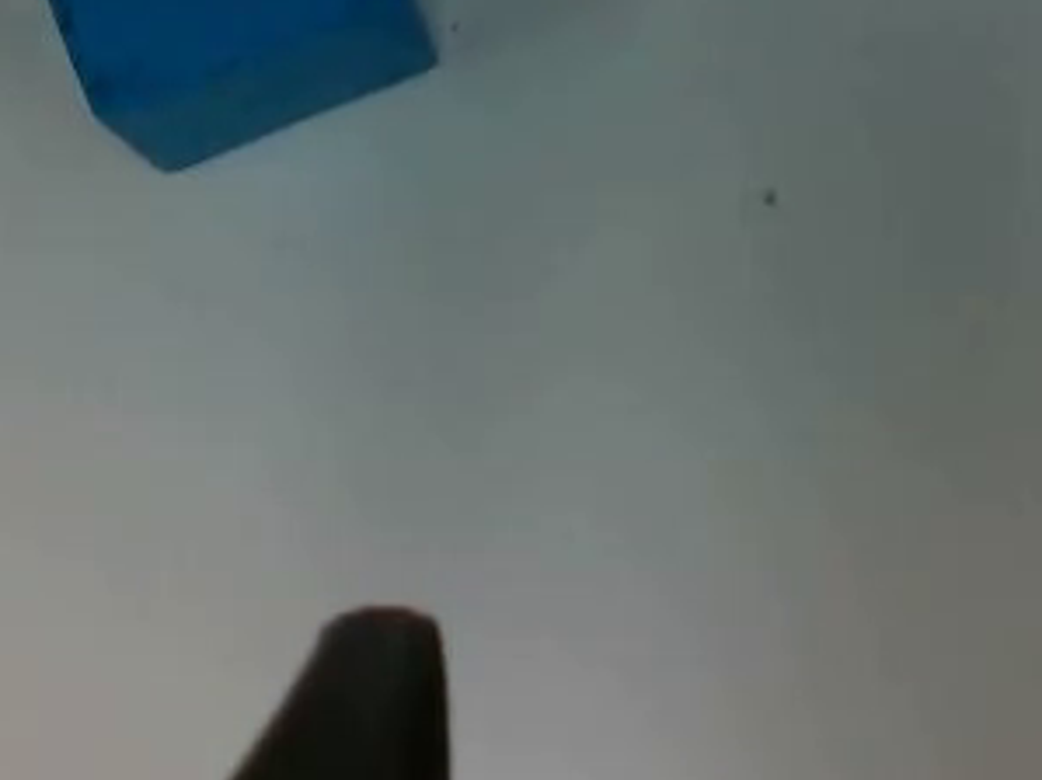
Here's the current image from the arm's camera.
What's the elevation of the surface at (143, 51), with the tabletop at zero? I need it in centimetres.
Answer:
5.2 centimeters
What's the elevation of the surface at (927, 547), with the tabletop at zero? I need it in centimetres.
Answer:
0.0 centimeters
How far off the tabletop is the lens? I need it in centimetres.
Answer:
34.5 centimeters
